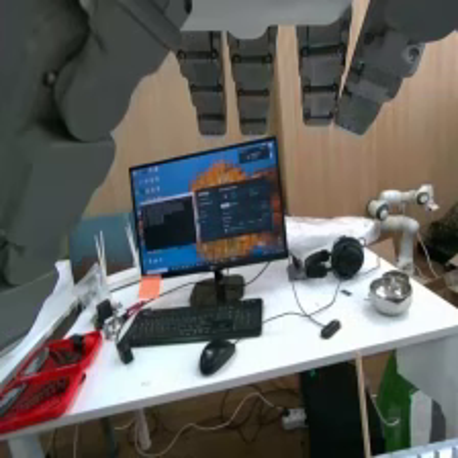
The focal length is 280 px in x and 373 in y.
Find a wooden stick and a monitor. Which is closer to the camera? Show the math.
Wooden stick: at (360, 375), depth ≈ 28.6 cm
Monitor: at (215, 211), depth ≈ 100.4 cm
Depths: 28.6 < 100.4
Closer: wooden stick
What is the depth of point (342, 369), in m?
1.000
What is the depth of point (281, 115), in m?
2.382
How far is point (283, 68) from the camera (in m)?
2.314
